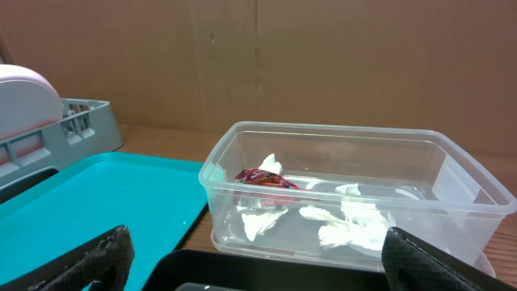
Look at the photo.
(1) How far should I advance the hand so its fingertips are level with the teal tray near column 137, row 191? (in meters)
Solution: 0.300
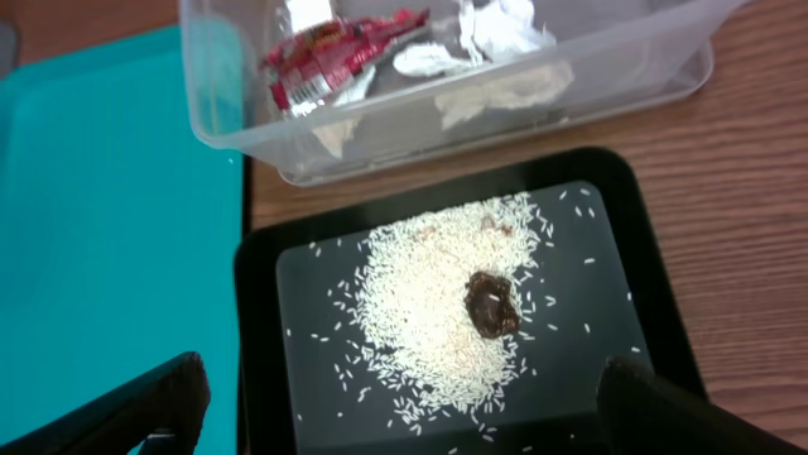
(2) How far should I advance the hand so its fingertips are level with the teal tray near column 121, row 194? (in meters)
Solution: 0.287
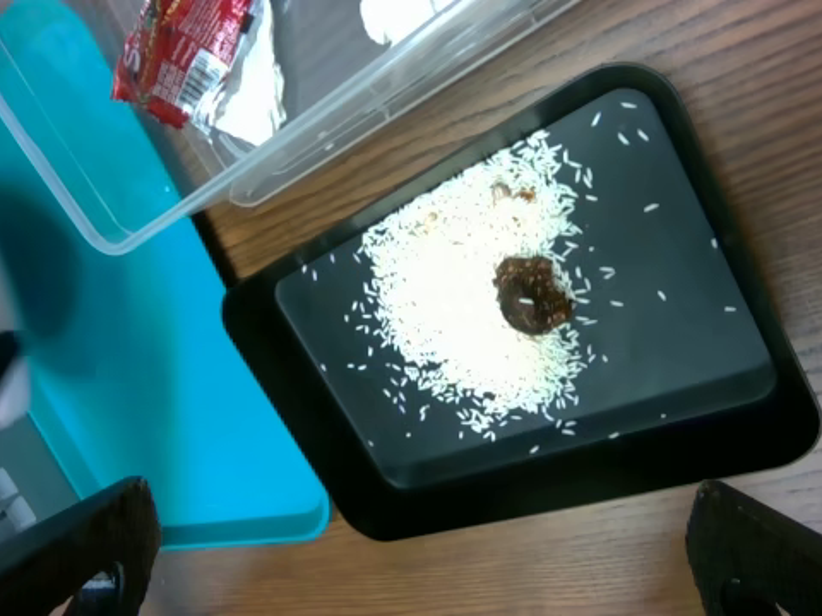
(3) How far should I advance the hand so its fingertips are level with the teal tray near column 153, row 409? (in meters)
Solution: 0.310
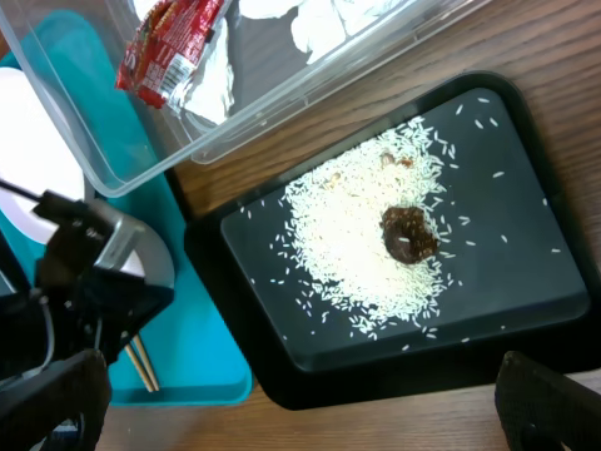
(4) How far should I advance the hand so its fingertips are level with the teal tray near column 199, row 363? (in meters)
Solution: 0.272
